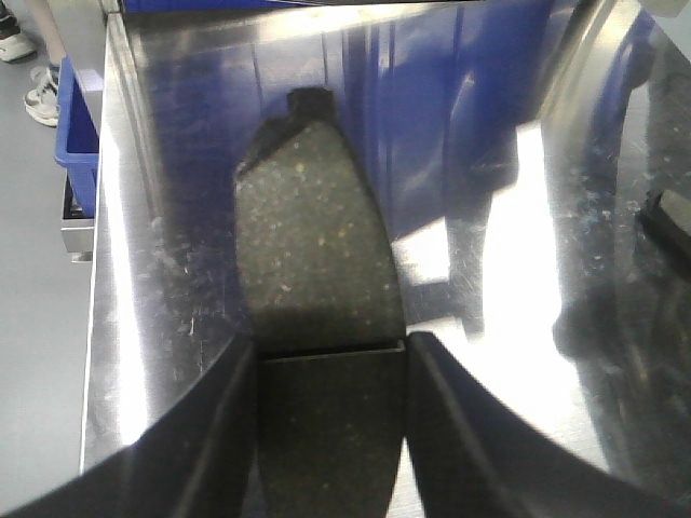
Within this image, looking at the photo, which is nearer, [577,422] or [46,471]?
[577,422]

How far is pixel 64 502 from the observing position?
64mm

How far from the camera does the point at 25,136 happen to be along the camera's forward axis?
1.41 m

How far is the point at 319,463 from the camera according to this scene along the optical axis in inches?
4.72

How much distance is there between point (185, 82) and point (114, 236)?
177mm

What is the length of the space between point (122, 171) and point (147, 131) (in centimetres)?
4.8

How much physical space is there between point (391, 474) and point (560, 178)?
40.4 centimetres

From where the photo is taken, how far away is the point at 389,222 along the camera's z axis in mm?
421

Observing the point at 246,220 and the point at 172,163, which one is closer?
the point at 246,220

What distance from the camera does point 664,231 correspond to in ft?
1.44

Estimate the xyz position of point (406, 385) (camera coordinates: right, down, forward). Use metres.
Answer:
(0.015, 0.032, 0.112)

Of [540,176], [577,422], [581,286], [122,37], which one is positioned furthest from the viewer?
[122,37]

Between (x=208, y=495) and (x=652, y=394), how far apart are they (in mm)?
378

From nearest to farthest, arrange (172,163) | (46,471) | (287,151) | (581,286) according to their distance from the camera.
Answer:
(287,151) → (581,286) → (172,163) → (46,471)

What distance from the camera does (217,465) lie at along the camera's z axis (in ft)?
0.25

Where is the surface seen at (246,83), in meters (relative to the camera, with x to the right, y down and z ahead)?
(-0.082, -0.141, 0.501)

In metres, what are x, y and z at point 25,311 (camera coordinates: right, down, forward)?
(-0.673, 0.168, 1.172)

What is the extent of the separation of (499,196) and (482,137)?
70 millimetres

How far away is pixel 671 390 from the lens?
1.197ft

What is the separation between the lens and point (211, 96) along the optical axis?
486 millimetres

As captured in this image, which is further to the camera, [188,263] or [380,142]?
[380,142]

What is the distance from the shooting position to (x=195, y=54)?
0.52 metres

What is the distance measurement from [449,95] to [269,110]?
0.578 feet
